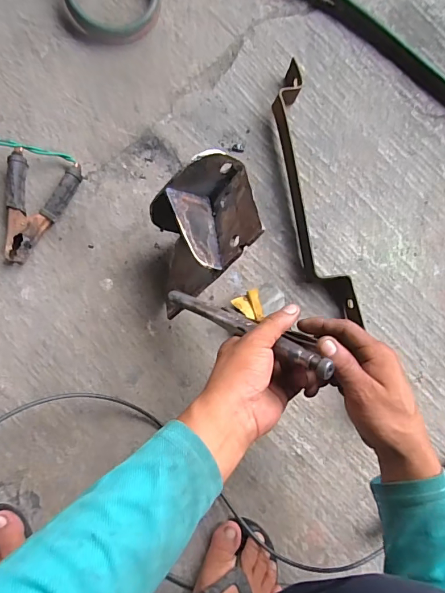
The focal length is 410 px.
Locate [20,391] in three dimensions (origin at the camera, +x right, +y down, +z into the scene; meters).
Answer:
(-0.253, 0.119, 0.509)

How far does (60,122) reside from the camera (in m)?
0.551

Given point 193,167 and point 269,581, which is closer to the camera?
point 193,167

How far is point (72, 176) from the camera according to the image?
0.528 meters

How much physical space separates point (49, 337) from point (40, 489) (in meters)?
0.185

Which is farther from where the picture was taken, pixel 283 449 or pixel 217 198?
pixel 283 449

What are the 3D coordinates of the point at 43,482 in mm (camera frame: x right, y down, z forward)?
(-220, 229, 500)

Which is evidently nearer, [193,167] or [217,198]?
[193,167]

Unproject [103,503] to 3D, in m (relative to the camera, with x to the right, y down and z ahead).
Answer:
(-0.082, 0.144, 0.282)

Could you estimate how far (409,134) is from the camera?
610mm

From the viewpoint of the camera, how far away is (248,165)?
578 mm

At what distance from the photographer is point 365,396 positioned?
1.148ft

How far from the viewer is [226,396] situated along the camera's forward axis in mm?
330

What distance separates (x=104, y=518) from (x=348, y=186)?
0.514 metres

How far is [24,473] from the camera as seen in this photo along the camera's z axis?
499 millimetres

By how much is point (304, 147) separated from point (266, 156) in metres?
0.058

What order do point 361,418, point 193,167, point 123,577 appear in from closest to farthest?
point 123,577, point 361,418, point 193,167

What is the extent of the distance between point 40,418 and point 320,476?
372 millimetres

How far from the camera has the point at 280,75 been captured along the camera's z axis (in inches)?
23.58

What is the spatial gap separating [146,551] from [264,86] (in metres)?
0.587

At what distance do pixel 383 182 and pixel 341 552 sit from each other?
1.681 ft

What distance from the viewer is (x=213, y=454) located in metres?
0.316

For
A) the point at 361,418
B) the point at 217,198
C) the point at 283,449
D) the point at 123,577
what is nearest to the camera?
the point at 123,577
